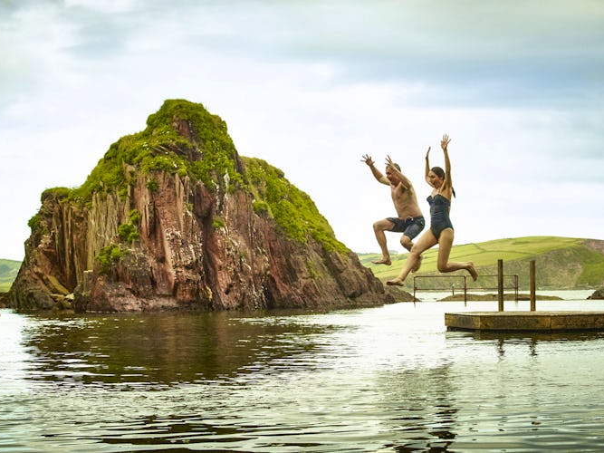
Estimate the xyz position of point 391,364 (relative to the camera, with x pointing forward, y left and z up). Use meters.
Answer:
(30.43, -3.14, -4.84)

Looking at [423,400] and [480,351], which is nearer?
[423,400]

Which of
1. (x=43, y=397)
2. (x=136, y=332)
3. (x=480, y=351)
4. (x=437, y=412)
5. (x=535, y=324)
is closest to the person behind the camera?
(x=437, y=412)

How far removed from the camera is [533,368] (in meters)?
27.9

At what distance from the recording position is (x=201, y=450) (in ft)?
45.8

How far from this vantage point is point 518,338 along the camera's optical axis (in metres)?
44.4

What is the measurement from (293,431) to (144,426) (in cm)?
308

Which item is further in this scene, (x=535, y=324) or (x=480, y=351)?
(x=535, y=324)

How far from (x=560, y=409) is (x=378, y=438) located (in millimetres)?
5182

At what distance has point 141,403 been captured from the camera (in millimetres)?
20326

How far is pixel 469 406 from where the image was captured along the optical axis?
61.8 ft

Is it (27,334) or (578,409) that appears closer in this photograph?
(578,409)

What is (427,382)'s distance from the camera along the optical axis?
2419 centimetres

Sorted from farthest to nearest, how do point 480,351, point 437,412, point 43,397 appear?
point 480,351, point 43,397, point 437,412

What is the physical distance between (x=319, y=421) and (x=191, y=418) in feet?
9.18

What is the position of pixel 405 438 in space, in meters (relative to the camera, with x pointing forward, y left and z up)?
(14.81, -1.76, -3.61)

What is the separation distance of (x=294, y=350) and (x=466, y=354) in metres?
8.17

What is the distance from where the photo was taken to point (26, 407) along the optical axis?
19.9m

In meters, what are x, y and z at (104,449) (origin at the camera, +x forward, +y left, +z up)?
(14.08, 3.20, -3.62)

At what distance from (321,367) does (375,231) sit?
4.96m

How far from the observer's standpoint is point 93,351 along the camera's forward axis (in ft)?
130

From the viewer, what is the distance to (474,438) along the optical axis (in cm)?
1465

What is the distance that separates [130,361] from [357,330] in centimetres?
2612
